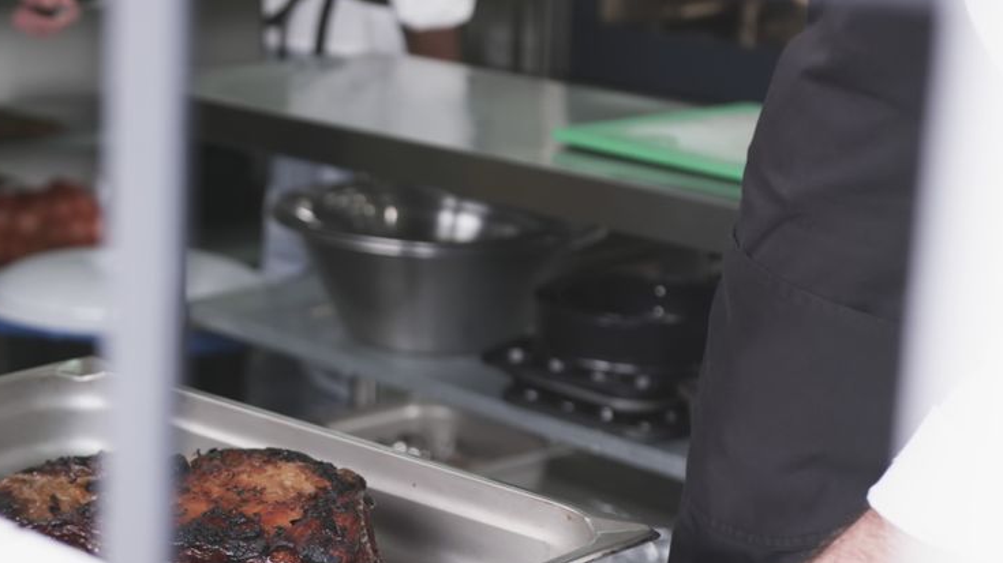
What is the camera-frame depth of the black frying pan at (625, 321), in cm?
237.5
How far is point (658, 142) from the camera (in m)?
2.50
